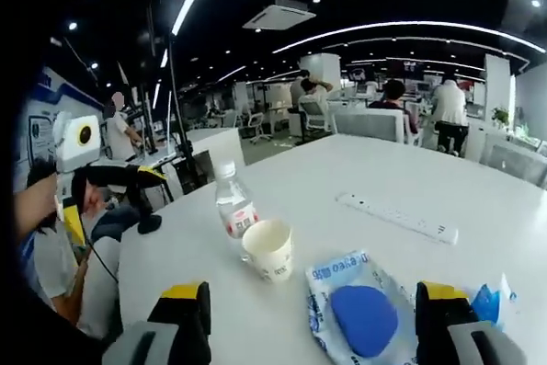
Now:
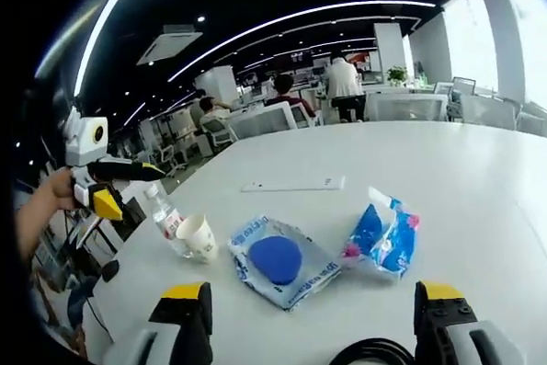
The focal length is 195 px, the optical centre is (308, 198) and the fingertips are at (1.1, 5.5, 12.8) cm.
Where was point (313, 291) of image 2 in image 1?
out of view
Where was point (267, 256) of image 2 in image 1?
[355, 310]
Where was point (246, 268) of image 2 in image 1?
[322, 317]
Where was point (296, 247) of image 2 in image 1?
[393, 313]
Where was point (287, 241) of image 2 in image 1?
[384, 299]
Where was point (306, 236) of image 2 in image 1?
[410, 303]
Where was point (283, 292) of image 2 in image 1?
out of view
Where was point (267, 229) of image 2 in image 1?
[364, 272]
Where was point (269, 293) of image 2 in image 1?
[343, 363]
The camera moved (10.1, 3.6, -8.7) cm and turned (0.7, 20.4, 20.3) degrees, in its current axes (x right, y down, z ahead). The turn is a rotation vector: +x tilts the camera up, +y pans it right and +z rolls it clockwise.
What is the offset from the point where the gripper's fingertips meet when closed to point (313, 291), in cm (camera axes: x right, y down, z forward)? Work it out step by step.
Same point in image 1: out of view, so can't triangulate
Depth ≈ 25.0 cm
Right of the camera ≈ 0.7 cm
Down from the camera ≈ 13.0 cm
From the fingertips = (right, down, depth) - fingertips = (0.7, 13.0, 25.0) - (1.1, 5.5, 12.8) = (-0.4, 7.5, 12.2) cm
If I closed now, would that point be between the fingertips? no
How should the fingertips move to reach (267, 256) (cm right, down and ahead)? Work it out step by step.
Same point in image 1: (355, 310)
Lens distortion: too large to triangulate
Depth ≈ 32.0 cm
Right of the camera ≈ -6.9 cm
Down from the camera ≈ 10.0 cm
From the fingertips = (right, down, depth) - fingertips = (-6.9, 10.0, 32.0) - (1.1, 5.5, 12.8) = (-8.0, 4.5, 19.2) cm
If I closed now, would that point be between the fingertips? no
